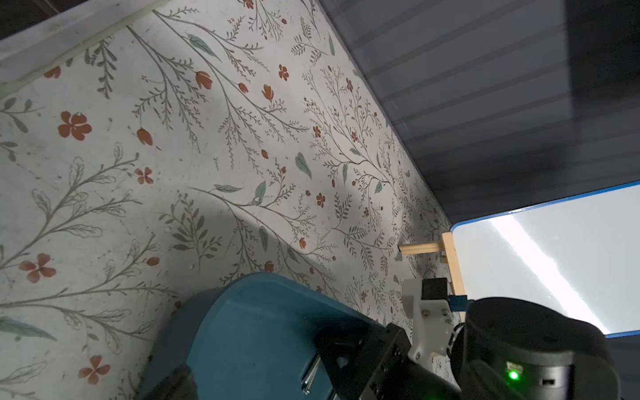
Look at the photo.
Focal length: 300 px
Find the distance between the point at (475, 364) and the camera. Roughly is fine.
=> From where the picture was taken, the point at (475, 364) is about 3 inches away.
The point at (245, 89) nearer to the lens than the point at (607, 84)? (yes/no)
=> yes
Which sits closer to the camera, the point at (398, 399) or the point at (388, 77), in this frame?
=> In the depth comparison of the point at (398, 399) and the point at (388, 77), the closer one is the point at (398, 399).
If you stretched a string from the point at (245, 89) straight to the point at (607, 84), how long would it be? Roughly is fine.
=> A straight line from the point at (245, 89) to the point at (607, 84) would be 21 inches long.
